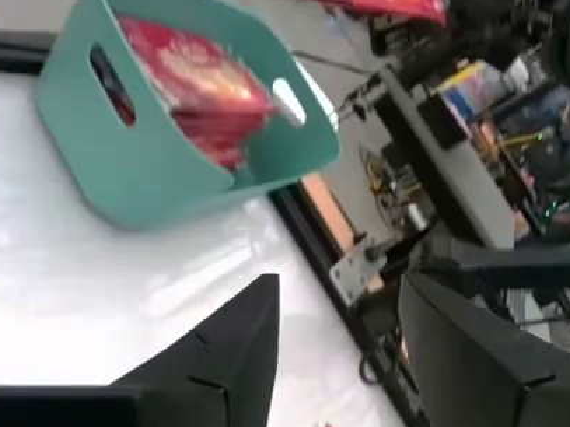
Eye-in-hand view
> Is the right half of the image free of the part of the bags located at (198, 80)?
Yes.
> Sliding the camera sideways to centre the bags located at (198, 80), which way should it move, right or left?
Left.
